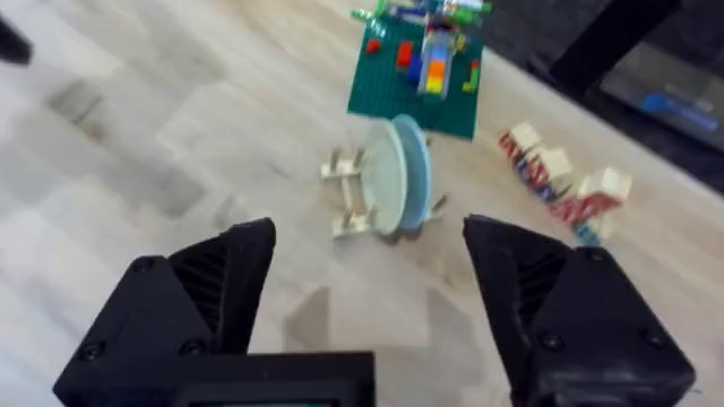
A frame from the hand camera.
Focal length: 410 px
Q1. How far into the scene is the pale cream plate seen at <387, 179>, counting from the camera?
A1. 39.8 cm

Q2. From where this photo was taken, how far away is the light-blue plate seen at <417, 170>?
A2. 37.6 cm

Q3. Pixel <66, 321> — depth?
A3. 39.1 cm

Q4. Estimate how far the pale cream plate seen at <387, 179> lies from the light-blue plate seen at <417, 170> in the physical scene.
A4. 3.5 cm

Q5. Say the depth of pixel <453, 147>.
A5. 51.0 cm

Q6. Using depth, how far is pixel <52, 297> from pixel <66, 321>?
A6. 2.7 cm

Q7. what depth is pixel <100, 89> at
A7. 46.9 cm

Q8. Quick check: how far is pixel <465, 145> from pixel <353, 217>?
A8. 17.2 cm

